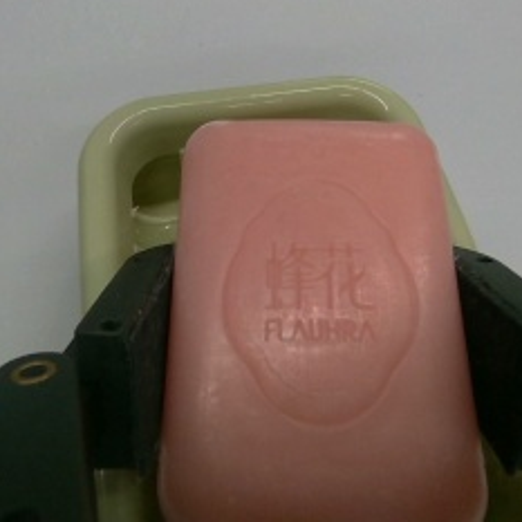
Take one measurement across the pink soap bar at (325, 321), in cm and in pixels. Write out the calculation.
Real size: about 4.9 cm
Opposite edges: (171, 321), (460, 321)
Apparent size = 460 - 171 = 289 px
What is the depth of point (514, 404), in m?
0.074
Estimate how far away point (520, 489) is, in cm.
7.6
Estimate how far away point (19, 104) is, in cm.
15.8
